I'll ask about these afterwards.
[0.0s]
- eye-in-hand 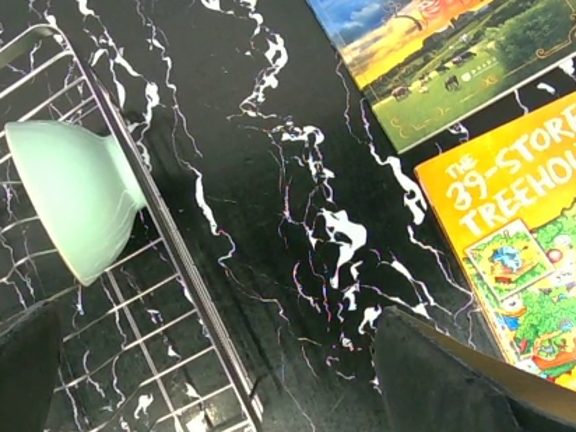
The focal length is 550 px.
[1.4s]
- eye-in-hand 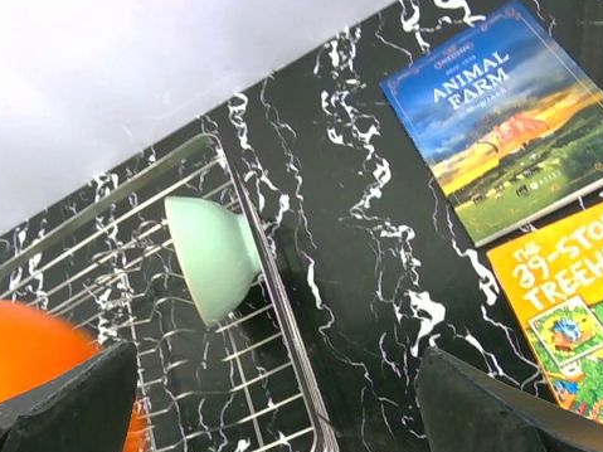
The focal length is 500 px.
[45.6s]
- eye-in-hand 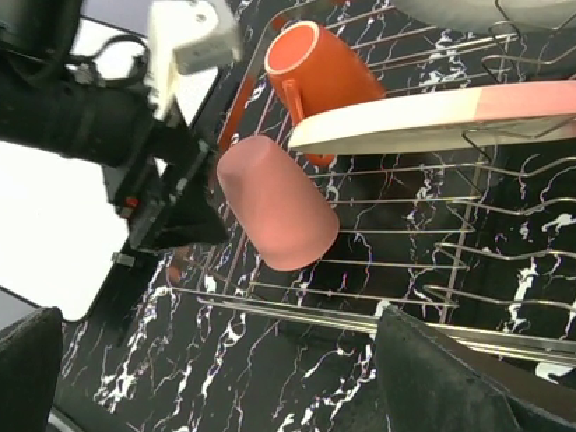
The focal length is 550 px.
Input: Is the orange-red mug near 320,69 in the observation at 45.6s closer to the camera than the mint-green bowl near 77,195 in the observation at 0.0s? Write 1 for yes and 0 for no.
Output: 0
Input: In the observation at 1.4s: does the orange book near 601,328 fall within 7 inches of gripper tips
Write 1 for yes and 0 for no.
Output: 0
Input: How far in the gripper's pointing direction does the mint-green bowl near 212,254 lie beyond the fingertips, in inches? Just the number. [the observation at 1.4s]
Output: 7.8
